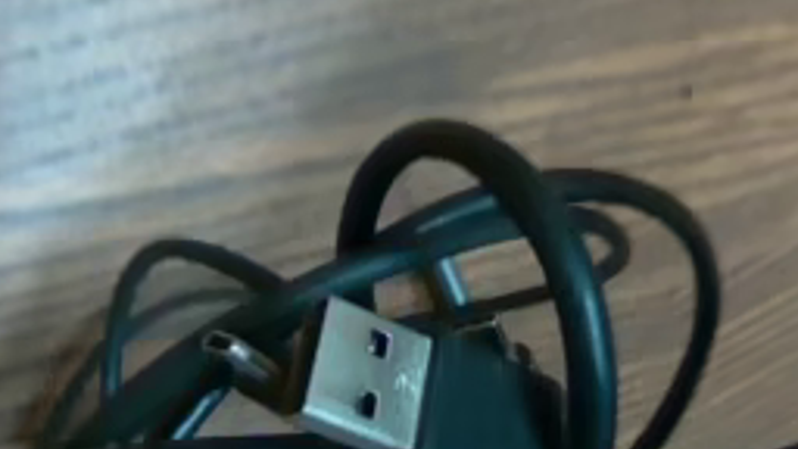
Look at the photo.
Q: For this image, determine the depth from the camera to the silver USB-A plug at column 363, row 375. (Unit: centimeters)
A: Estimated at 12 centimeters.
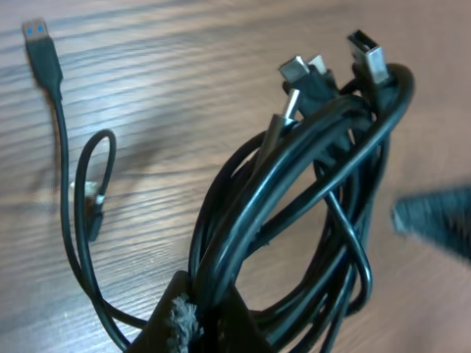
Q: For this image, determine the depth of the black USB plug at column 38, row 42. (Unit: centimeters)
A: Estimated at 19 centimeters.
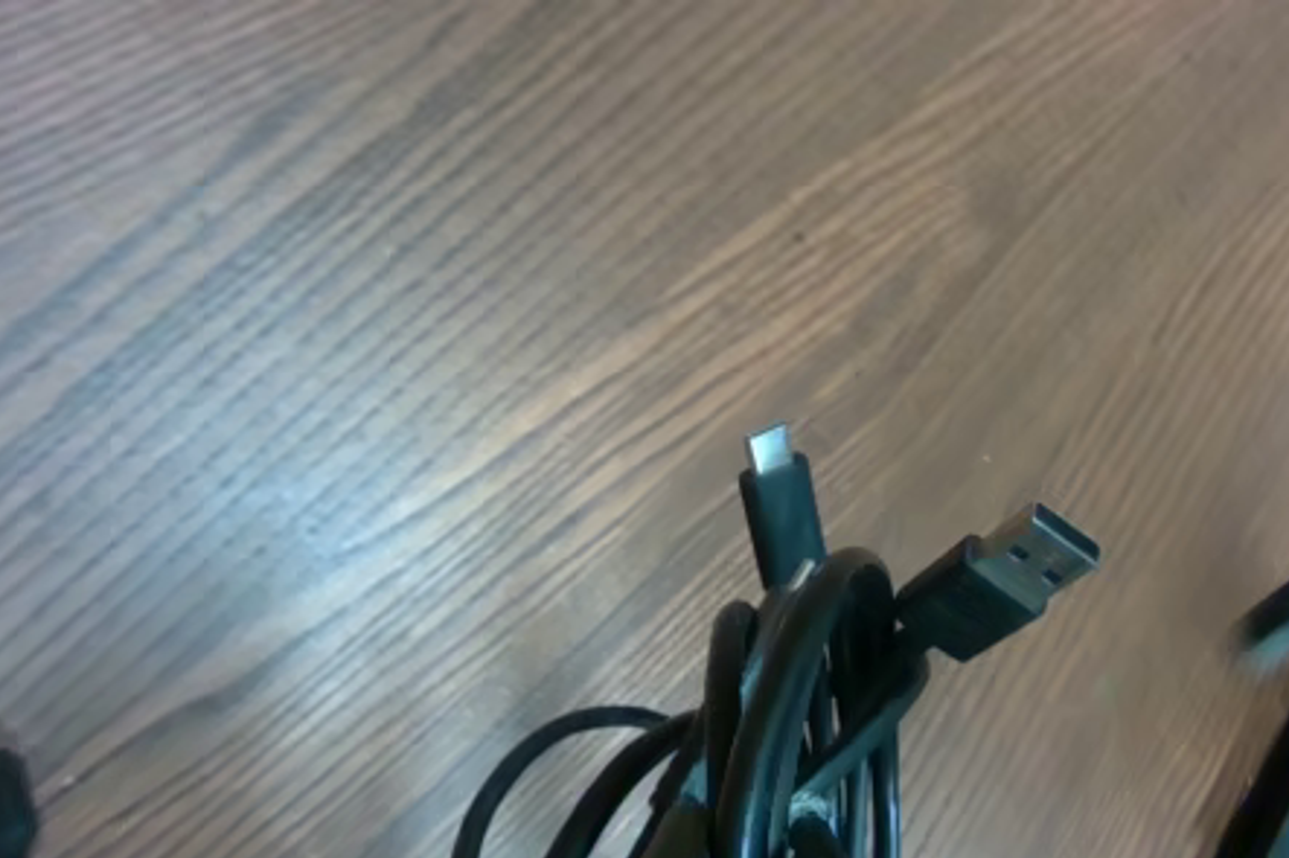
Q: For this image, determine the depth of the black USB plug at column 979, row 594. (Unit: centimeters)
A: Estimated at 13 centimeters.
